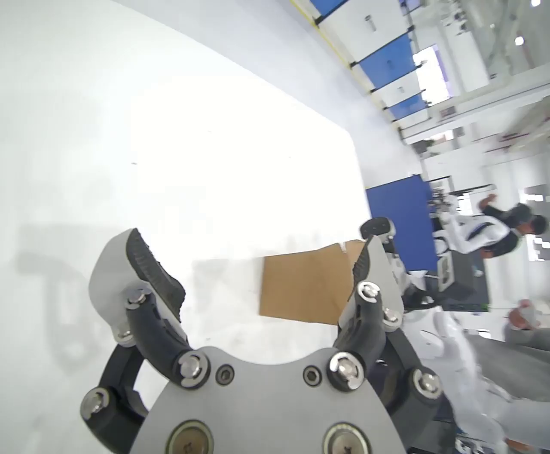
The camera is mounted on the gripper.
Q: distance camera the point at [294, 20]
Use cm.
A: Approximately 216.4 centimeters.
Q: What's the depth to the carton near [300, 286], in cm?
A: Roughly 24.6 centimeters.
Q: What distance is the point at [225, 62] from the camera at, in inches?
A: 12.0 inches from the camera.
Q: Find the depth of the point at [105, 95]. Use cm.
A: Its depth is about 18.0 centimeters.
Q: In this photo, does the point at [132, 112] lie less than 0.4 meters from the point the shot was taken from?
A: yep
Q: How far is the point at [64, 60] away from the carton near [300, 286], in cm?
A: It's about 31.7 centimeters.
